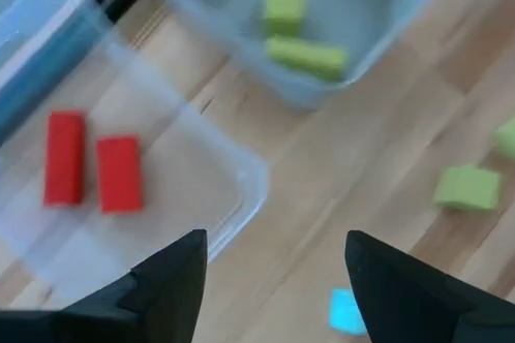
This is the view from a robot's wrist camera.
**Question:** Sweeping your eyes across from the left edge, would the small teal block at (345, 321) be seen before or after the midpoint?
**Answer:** After

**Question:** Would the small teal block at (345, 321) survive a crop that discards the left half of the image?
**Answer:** Yes

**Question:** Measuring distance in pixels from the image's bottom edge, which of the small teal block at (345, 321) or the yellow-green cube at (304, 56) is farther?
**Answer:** The yellow-green cube

